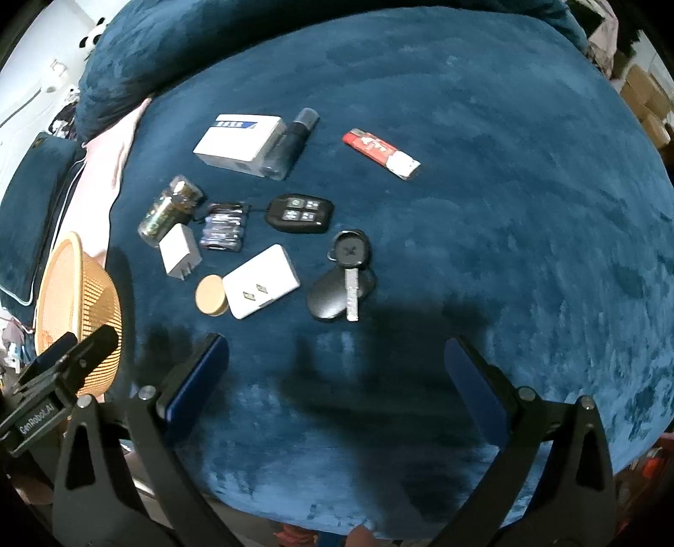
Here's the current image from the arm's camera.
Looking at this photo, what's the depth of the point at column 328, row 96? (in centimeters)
Around 27 centimeters.
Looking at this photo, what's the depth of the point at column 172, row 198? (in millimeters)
Around 243 millimeters.
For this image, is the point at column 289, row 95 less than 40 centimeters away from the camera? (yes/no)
Yes.
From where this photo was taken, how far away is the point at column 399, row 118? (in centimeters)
Around 24 centimeters.
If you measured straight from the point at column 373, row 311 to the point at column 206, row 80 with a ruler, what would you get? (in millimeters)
Around 583 millimeters.
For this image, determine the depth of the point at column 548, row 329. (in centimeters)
Around 14 centimeters.
